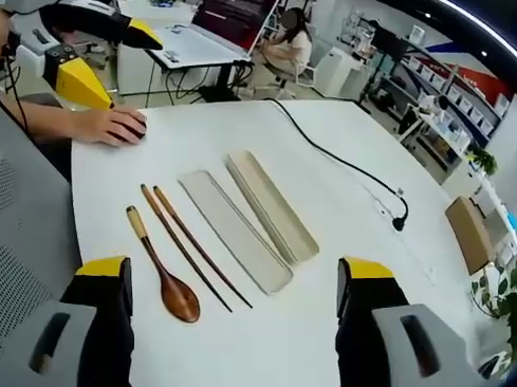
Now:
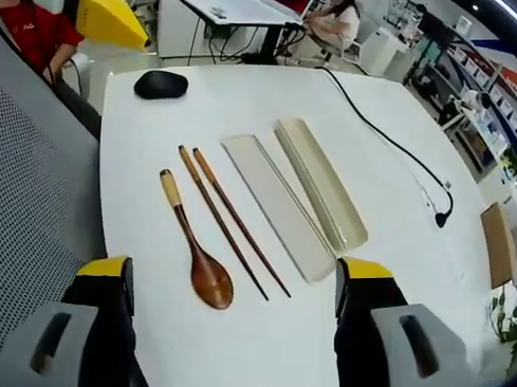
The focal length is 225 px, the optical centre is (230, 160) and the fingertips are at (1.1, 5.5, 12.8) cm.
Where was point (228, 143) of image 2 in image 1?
[184, 179]
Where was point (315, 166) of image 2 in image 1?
[264, 193]
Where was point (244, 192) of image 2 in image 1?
[201, 222]
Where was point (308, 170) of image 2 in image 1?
[257, 198]
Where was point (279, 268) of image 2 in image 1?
[238, 284]
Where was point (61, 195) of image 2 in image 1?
[38, 228]
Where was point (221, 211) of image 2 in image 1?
[182, 239]
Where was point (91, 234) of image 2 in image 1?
[68, 263]
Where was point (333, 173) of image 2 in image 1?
[281, 198]
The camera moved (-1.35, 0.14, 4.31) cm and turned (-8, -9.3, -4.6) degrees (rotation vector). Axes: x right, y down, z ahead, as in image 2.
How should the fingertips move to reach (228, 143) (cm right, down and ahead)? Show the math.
In image 1: (184, 179)
Lens distortion: small
Corrected for the turn = (184, 179) rotated by (8, 9.3, 4.6) degrees = (221, 145)
Disparity in x = 221 − 228 = -7 px, too small to triangulate
Depth ≈ 33.6 cm
Right of the camera = (x − centre x) × depth ÷ focal length = (228 − 230) × 33.6 ÷ 225 = -0.3 cm
Down from the camera = (y − centre y) × depth ÷ focal length = (143 − 160) × 33.6 ÷ 225 = -2.5 cm
From the fingertips = (right, down, depth) − fingertips = (-0.3, -2.5, 33.6) − (1.1, 5.5, 12.8) = (-1.4, -8.0, 20.8) cm
Between the fingers? no
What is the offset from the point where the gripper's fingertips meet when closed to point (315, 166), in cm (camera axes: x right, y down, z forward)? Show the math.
In image 1: (264, 193)
Lens distortion: too large to triangulate
Depth ≈ 31.6 cm
Right of the camera ≈ 12.5 cm
Down from the camera ≈ 0.9 cm
From the fingertips = (right, down, depth) − fingertips = (12.5, 0.9, 31.6) − (1.1, 5.5, 12.8) = (11.4, -4.6, 18.8) cm
Between the fingers? no
